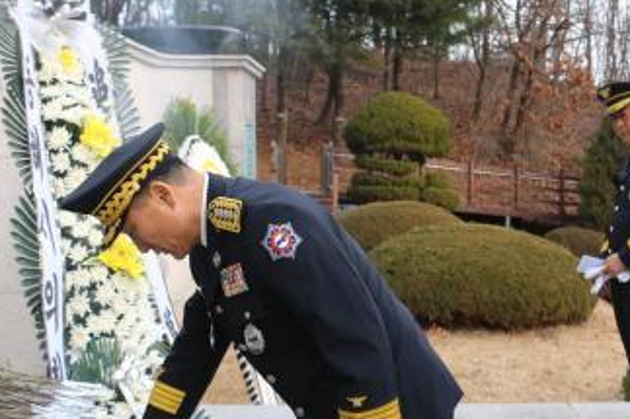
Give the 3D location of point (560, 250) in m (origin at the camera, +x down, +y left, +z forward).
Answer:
(0.38, -2.30, 10.07)

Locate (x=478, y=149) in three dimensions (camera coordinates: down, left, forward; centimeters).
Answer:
(-163, -441, 2894)

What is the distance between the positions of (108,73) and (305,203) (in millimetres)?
3387

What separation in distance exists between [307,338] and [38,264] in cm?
251

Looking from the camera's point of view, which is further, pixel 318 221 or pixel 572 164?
pixel 572 164

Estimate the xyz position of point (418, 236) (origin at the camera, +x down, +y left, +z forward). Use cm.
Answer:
(25, -97, 1006)

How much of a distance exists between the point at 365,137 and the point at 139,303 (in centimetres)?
1580

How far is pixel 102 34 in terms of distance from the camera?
610 centimetres

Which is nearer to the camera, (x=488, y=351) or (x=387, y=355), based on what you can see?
(x=387, y=355)

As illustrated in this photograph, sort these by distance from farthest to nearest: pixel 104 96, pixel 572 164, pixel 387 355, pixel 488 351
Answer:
pixel 572 164 > pixel 488 351 > pixel 104 96 > pixel 387 355

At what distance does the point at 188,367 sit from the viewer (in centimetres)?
305

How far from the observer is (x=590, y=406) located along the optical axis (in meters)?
6.35

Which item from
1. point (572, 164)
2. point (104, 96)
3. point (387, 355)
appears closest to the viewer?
point (387, 355)

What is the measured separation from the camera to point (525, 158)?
28349 millimetres

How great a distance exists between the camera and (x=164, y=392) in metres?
3.07

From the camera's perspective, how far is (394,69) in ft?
91.1

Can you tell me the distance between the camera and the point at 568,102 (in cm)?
2886

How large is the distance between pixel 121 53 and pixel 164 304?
5.11 feet

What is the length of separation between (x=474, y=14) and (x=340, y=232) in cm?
2409

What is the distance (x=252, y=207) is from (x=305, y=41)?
22.2m

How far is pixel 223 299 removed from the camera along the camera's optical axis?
268 centimetres

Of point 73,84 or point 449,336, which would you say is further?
point 449,336

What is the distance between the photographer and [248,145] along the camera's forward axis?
11.9 meters
